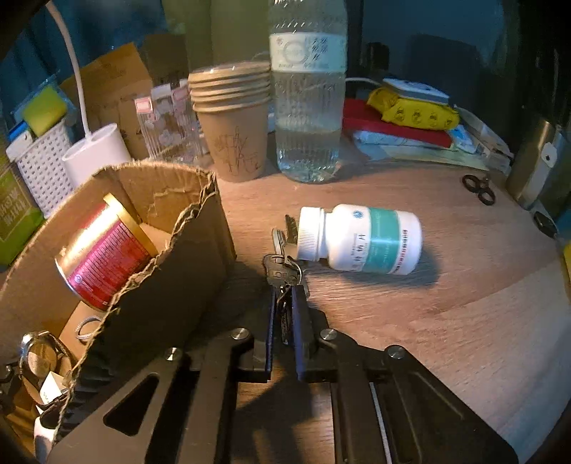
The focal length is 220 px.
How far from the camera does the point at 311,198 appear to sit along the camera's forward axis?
7.76 inches

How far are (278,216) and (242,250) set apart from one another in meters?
0.044

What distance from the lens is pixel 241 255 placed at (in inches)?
6.18

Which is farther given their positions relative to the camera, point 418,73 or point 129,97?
point 418,73

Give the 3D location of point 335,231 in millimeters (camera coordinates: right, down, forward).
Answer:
(30, -1, 121)

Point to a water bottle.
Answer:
(306, 107)

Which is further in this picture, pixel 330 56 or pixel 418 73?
pixel 418 73

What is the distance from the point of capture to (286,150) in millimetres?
197

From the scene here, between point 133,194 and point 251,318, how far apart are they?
142 millimetres

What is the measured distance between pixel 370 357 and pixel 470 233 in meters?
0.188

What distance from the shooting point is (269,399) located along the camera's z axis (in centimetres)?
9.3

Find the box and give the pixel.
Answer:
(185, 250)

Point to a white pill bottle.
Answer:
(360, 238)

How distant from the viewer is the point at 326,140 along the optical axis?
0.181 m

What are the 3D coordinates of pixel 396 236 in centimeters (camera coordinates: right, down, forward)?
(6.5, 0.1, 11.3)

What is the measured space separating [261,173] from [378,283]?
6.10 inches

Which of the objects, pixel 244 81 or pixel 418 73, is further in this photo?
pixel 418 73

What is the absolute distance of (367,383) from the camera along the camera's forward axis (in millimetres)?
51

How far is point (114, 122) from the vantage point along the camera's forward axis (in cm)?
20.8

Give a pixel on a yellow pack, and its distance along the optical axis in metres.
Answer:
[410, 107], 0.217 metres

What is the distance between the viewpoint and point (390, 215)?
12.1 cm
